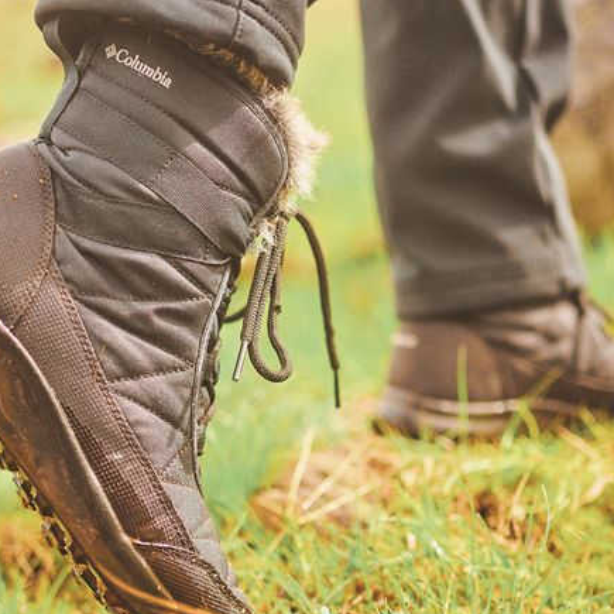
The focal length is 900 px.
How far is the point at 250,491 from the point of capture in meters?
1.63

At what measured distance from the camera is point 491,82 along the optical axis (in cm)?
175

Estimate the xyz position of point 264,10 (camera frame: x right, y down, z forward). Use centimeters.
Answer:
(-5, -36, 111)

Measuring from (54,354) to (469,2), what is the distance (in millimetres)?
1052

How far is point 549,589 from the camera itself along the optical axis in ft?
4.13

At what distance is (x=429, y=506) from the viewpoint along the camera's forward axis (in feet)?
4.70

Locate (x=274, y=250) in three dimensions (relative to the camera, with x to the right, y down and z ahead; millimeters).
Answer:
(-48, -82, 1317)

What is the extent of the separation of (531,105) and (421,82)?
0.23 metres

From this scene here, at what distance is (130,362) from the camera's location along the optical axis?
1.18 metres

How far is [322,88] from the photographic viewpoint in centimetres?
1293

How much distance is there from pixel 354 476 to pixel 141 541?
23.3 inches

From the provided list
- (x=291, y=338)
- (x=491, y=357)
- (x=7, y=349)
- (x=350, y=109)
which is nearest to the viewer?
(x=7, y=349)

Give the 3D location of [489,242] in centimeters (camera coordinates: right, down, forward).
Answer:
(35, -12, 178)

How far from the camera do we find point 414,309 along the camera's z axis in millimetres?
1843

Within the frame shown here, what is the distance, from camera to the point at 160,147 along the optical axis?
1.16 meters

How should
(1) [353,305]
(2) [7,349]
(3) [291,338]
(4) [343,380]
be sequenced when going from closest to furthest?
1. (2) [7,349]
2. (4) [343,380]
3. (3) [291,338]
4. (1) [353,305]

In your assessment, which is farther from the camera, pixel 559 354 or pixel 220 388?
pixel 220 388

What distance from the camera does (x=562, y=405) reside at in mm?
1878

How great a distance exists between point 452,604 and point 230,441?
655mm

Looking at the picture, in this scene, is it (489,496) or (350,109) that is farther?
(350,109)

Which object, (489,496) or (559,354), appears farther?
(559,354)

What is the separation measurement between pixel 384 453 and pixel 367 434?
15cm

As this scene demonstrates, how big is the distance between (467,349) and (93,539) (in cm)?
92
